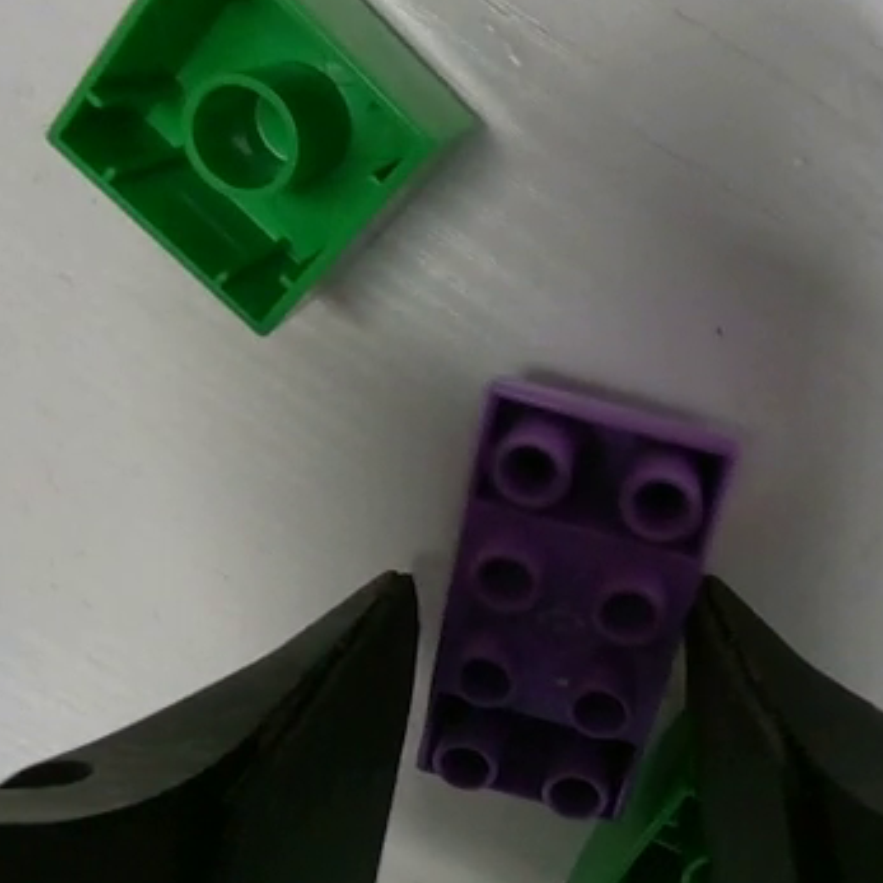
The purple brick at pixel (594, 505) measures 3 cm across.
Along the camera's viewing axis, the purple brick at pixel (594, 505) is 13 cm out.
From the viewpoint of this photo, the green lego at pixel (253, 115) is 11 cm away.
